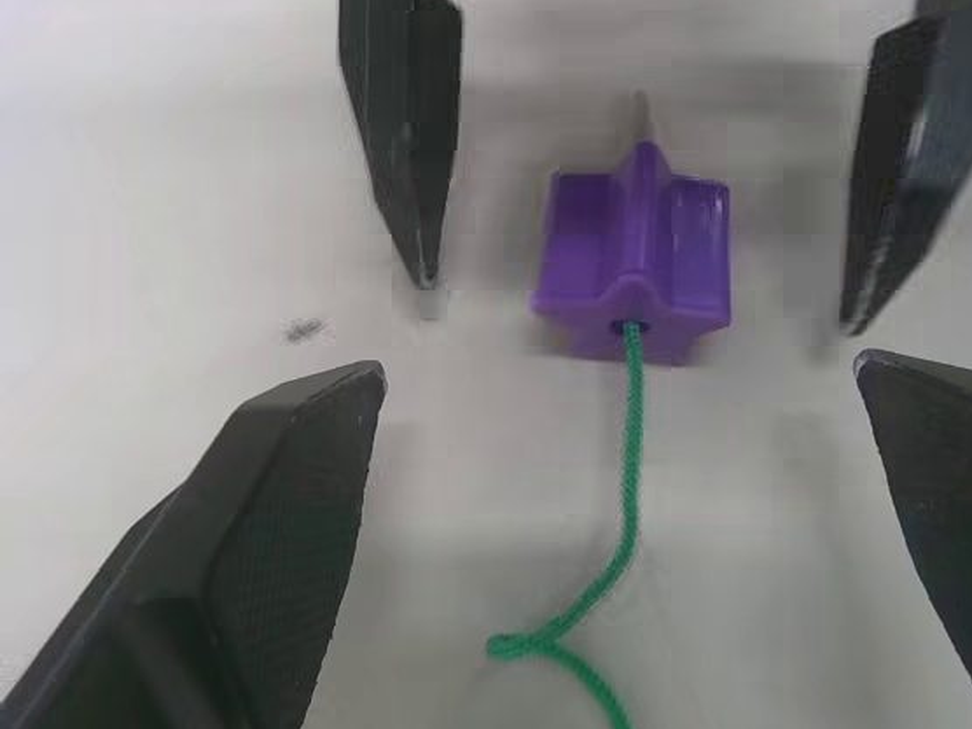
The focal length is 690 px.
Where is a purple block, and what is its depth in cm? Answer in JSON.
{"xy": [638, 247], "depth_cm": 10.3}
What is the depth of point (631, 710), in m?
0.095
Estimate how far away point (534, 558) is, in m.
0.106
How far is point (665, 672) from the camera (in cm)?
9.8
